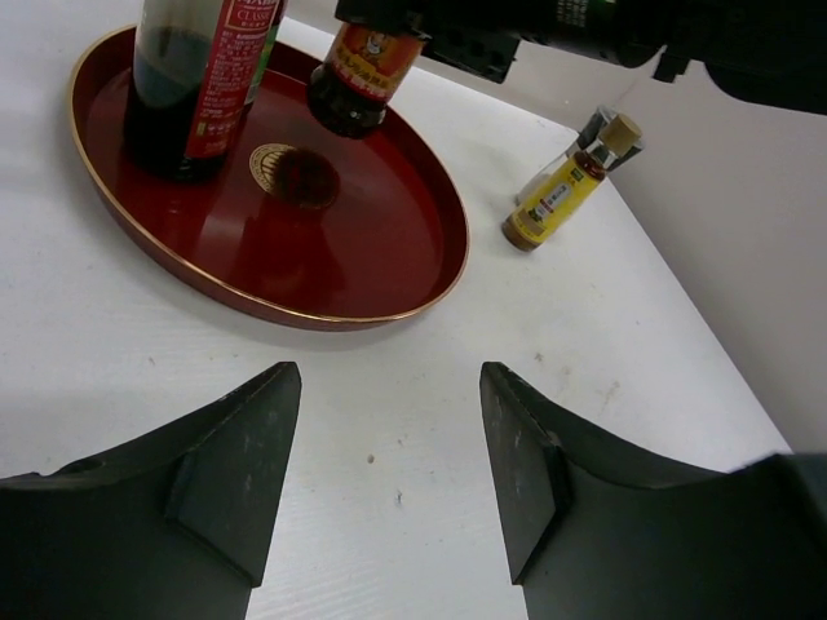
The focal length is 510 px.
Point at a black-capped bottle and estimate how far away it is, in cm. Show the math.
Location: (352, 87)
Edge pixels: (327, 58), (391, 94)
Size in the image = √((391 − 327)² + (94 − 58)²) = 73 px
Real size ≈ 5.2 cm
Distance = focal length × real size / size in the image = 510 × 5.2 / 73 = 36.3 cm
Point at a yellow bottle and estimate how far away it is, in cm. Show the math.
Location: (549, 206)
Edge pixels: (512, 243), (632, 122)
Size in the image = √((632 − 512)² + (243 − 122)²) = 170 px
Real size ≈ 15.2 cm
Distance = focal length × real size / size in the image = 510 × 15.2 / 170 = 45.6 cm
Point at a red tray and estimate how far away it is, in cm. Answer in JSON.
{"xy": [371, 258], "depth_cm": 38.6}
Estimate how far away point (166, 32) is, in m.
0.262
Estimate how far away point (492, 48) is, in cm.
31.5
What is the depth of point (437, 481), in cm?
31.1
